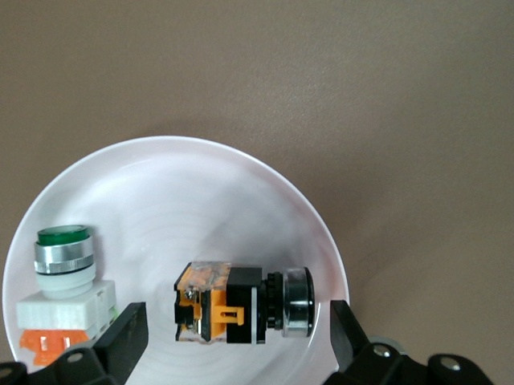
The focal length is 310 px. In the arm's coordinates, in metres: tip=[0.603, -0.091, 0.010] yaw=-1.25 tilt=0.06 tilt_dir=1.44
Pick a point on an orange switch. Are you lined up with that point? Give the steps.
Orange switch: pixel (241, 305)
Where the gripper would land: (238, 306)
Error right in the image ≈ 0.003 m
Error up in the image ≈ 0.007 m
Image right, in the arm's axes = (cos(yaw), sin(yaw)) = (cos(-1.25), sin(-1.25)) = (0.315, -0.949)
Image up, in the arm's axes = (-sin(yaw), cos(yaw)) = (0.949, 0.315)
Move = error right · image right + error up · image up = 0.003 · (0.315, -0.949) + 0.007 · (0.949, 0.315) = (0.008, -0.001) m
Goal = tip + move = (0.603, -0.091) + (0.008, -0.001) = (0.611, -0.092) m
Length of the move = √(0.008² + (-0.001)²) = 0.008 m
Lined up (within 0.02 m)? 0.008 < 0.02, so yes
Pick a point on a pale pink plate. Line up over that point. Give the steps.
Pale pink plate: pixel (265, 172)
Where the gripper would land: (238, 306)
Error right in the image ≈ 0.015 m
Error up in the image ≈ 0.071 m
Image right, in the arm's axes = (cos(yaw), sin(yaw)) = (cos(-1.25), sin(-1.25)) = (0.315, -0.949)
Image up, in the arm's axes = (-sin(yaw), cos(yaw)) = (0.949, 0.315)
Move = error right · image right + error up · image up = 0.015 · (0.315, -0.949) + 0.071 · (0.949, 0.315) = (0.072, 0.008) m
Goal = tip + move = (0.603, -0.091) + (0.072, 0.008) = (0.675, -0.083) m
Length of the move = √(0.072² + 0.008²) = 0.072 m
Lined up before moving (within 0.02 m)? 0.072 ≥ 0.02, so no
